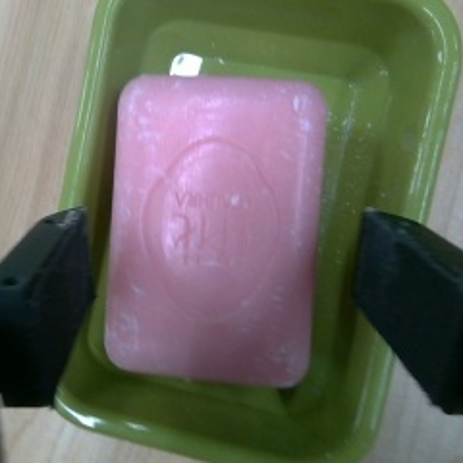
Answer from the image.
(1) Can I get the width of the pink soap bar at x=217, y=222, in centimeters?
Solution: I'd estimate 5.0 cm.
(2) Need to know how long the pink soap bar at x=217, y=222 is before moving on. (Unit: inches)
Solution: 2.8 in end to end.
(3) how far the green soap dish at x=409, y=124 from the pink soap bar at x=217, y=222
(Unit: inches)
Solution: Best guess: 2.2 in.
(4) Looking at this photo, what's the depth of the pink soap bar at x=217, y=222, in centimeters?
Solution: The camera is 9.7 cm from the pink soap bar at x=217, y=222.
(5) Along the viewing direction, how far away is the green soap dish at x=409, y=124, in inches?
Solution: Maybe 4.1 in.
